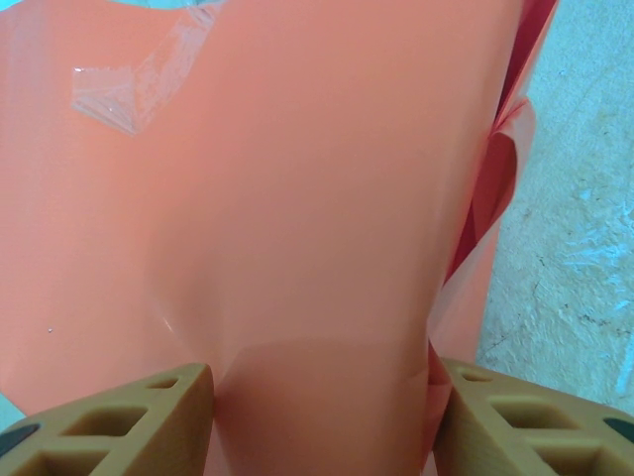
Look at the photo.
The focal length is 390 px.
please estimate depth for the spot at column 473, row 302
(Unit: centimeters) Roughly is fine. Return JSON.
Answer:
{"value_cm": 13}
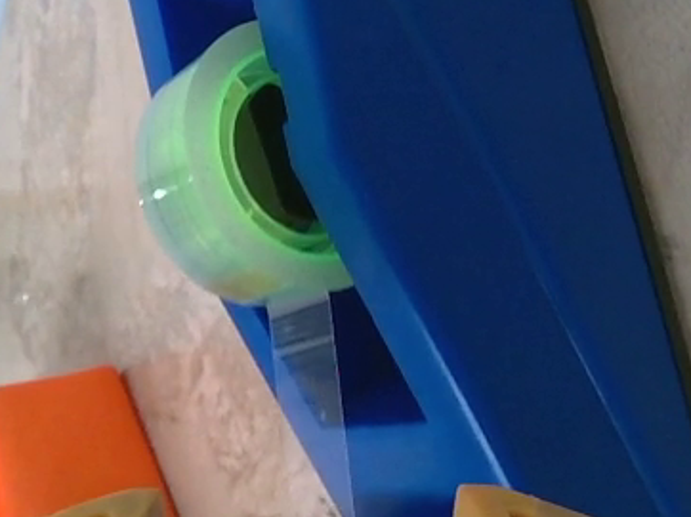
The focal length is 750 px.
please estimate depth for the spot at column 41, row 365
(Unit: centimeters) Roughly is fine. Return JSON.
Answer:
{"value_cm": 46}
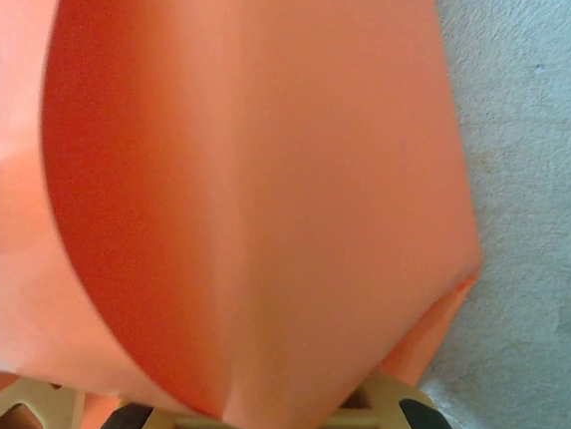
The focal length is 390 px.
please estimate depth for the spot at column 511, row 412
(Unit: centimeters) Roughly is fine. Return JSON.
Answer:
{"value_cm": 8}
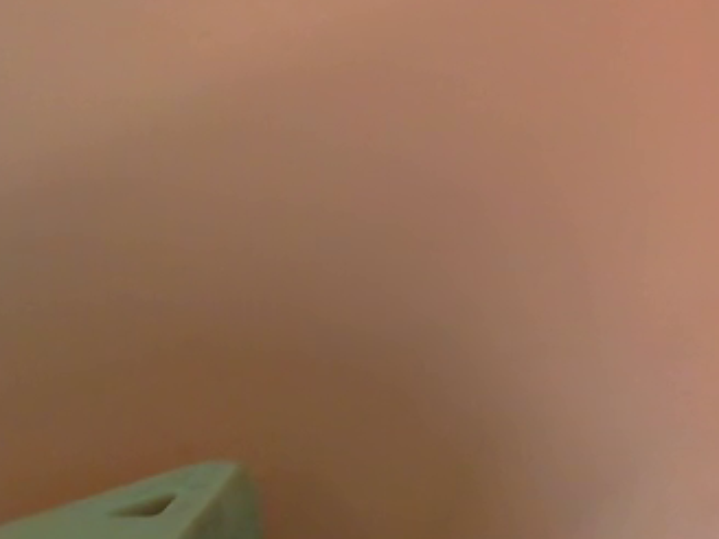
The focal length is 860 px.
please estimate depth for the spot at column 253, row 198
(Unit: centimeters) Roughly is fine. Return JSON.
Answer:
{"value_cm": 11}
